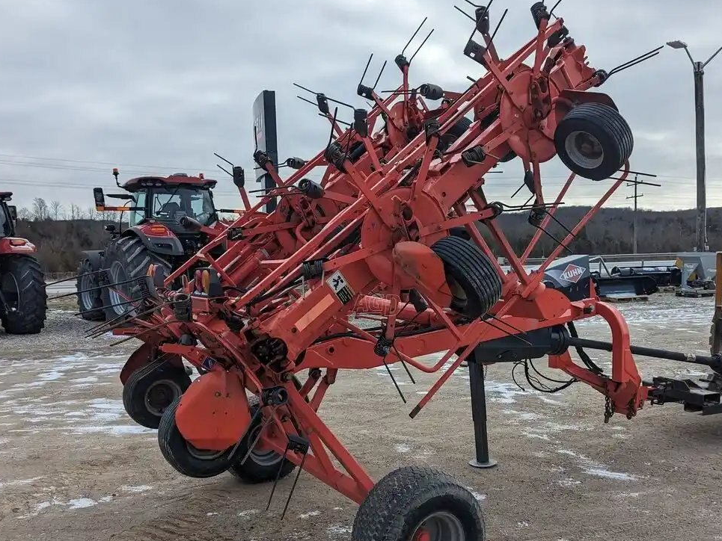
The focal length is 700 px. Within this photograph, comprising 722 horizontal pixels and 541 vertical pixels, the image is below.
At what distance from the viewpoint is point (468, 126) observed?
4754 millimetres

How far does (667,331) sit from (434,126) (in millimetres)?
10486

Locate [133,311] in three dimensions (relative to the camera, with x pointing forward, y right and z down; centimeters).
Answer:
(413, -134, 25)

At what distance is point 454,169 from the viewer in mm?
3738

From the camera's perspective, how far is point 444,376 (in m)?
3.90

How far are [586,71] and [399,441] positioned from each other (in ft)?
11.3

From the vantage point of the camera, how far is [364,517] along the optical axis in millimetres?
3263

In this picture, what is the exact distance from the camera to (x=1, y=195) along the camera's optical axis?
1396 centimetres

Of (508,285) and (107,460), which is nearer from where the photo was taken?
(508,285)

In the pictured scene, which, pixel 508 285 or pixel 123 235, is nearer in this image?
pixel 508 285

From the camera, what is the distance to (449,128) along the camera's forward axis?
4196 millimetres

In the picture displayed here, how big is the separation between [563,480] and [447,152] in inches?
104

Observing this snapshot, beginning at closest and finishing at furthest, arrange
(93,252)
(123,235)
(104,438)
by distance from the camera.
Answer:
1. (104,438)
2. (123,235)
3. (93,252)

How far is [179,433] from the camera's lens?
389cm

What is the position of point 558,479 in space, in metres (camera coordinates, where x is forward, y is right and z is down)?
(5.04, 1.46, 1.54)

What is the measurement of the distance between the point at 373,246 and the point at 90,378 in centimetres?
670

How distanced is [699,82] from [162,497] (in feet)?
52.5

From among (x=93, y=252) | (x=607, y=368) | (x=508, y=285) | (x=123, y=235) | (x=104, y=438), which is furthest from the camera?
(x=93, y=252)

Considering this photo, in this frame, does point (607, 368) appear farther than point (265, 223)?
Yes

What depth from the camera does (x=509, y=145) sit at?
399 centimetres

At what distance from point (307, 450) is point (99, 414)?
4.39 meters

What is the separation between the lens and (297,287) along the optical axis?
12.0 feet

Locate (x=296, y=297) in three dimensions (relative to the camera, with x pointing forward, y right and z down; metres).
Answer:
(3.65, -0.34, 0.14)
